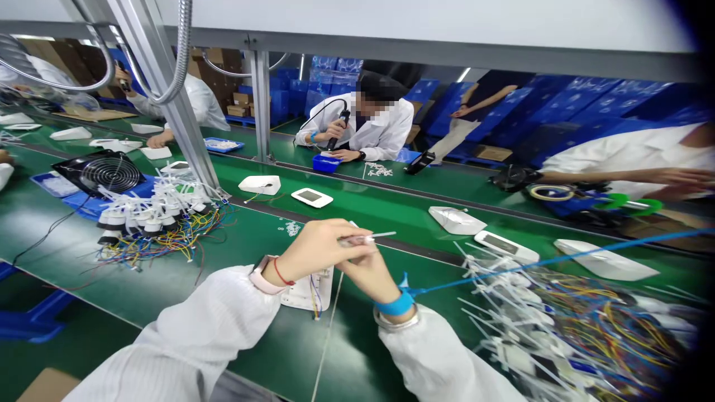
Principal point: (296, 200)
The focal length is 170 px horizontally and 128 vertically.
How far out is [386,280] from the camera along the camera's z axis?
232mm

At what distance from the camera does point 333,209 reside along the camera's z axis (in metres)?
0.573

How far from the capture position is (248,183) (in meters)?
0.610

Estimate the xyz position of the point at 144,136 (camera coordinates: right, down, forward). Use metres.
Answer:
(-0.895, -0.503, 1.025)

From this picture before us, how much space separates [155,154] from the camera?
2.506 feet

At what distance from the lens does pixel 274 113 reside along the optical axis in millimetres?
3531

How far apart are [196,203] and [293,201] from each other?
284 mm

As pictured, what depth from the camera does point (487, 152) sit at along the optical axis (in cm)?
374.3

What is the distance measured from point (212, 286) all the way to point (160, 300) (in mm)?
218

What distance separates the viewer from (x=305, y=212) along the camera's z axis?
558 millimetres

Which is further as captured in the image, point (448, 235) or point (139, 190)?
point (448, 235)

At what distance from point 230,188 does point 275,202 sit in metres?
0.196

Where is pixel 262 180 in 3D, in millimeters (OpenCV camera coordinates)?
(-124, -96, 625)

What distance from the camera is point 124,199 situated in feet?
1.281

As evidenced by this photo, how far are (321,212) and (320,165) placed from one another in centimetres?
30.1

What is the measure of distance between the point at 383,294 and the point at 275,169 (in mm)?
776

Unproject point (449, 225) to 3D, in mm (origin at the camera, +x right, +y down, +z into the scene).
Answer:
(455, 98, 518)

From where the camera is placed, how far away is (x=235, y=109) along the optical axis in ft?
11.791

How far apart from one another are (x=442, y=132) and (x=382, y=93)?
529.6 cm
